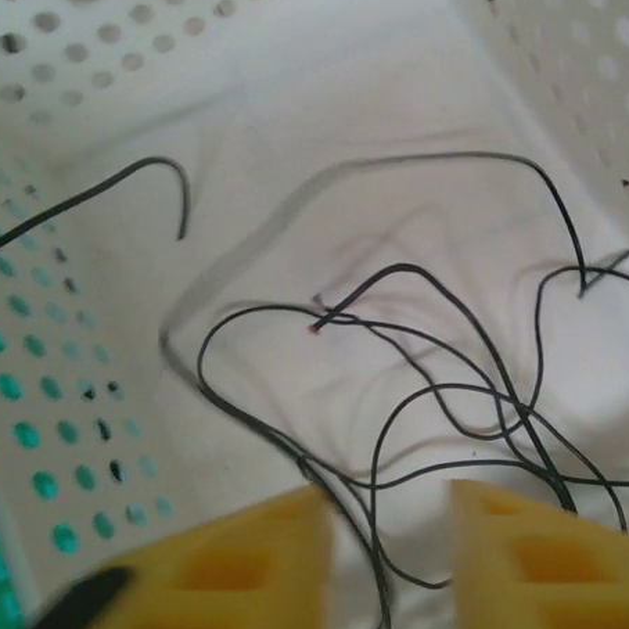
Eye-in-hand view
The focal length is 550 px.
[INFO] the white basket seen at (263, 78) vertical misalignment, end effector frame: 5.7 centimetres up
[INFO] L/R of the white basket w.r.t. gripper: Left
[INFO] fingers to the white basket forward along the gripper's axis: 18.7 centimetres
